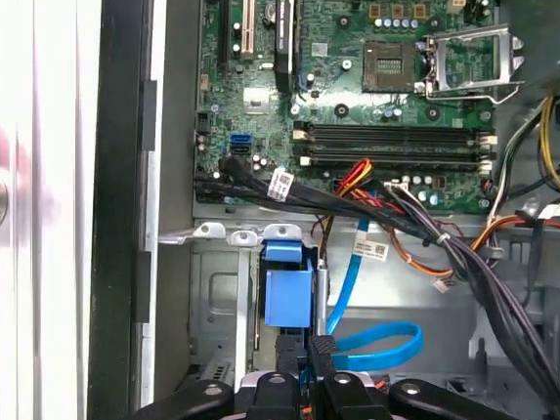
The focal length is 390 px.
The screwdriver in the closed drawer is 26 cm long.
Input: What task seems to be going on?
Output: Working on a desktop computer's insides
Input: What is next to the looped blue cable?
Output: A blue plastic part in a metal bay is next to the looped blue cable.
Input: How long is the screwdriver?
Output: The screwdriver is 26 cm long.
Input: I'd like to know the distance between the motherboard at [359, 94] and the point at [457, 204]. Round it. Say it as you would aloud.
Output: Twelve centimetres.
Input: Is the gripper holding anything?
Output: The gripper doesn't clearly appear to be holding anything.
